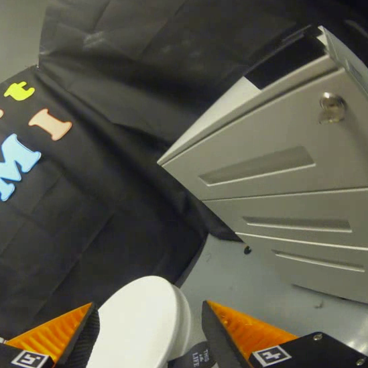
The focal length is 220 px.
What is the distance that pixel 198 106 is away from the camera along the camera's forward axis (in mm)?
907

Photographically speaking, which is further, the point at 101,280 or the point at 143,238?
the point at 143,238

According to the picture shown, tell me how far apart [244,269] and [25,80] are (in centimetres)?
212.9

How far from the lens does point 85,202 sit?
3.579 ft

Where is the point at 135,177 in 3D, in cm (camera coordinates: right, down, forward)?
(-27.7, -4.8, 125.1)

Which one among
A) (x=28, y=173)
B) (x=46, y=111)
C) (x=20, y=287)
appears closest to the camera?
(x=20, y=287)

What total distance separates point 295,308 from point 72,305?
1015mm

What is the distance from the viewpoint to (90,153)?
1.203 meters

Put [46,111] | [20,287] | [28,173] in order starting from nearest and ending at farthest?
[20,287], [28,173], [46,111]

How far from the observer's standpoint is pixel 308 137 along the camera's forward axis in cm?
16.6

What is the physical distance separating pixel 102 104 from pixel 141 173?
52.6 cm

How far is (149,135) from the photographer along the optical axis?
1127 millimetres

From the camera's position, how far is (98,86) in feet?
3.712

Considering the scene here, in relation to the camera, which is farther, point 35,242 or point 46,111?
point 46,111

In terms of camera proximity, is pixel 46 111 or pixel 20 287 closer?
pixel 20 287

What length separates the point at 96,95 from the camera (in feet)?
3.792

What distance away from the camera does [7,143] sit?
1.048 meters

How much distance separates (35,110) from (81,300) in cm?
142.7

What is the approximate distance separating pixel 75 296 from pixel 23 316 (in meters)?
0.336

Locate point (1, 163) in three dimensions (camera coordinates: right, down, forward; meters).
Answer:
(-1.087, -0.198, 0.991)

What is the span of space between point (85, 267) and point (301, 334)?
1013 millimetres

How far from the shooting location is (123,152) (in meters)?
1.220

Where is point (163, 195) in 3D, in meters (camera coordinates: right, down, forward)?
(-0.120, 0.075, 1.271)
